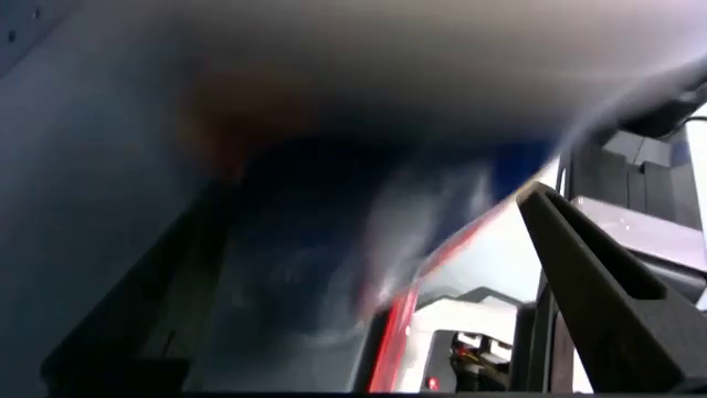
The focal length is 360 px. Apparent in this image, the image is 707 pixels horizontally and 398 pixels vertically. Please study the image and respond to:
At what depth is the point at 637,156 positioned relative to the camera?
0.451 metres

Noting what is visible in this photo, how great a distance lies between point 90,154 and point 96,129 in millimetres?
19

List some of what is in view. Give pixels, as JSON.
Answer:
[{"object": "blue can", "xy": [330, 254]}]

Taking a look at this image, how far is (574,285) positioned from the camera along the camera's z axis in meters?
0.095

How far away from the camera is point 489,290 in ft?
3.568

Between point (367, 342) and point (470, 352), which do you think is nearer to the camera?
point (367, 342)

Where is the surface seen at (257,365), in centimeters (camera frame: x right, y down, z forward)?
(-5.1, 8.5, 19.3)

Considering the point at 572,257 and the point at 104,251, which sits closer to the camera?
the point at 572,257

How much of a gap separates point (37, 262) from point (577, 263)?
0.843ft

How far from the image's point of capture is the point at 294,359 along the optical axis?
19.7cm

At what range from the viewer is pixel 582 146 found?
45.8cm

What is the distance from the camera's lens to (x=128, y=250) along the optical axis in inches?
8.23

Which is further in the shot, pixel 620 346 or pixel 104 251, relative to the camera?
pixel 104 251

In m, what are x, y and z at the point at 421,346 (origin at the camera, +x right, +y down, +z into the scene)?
(0.178, 0.376, 0.970)

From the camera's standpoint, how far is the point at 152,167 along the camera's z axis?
231 millimetres

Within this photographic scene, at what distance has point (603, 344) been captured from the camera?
0.276ft

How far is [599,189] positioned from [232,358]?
0.441 meters

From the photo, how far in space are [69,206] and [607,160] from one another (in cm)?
54.3
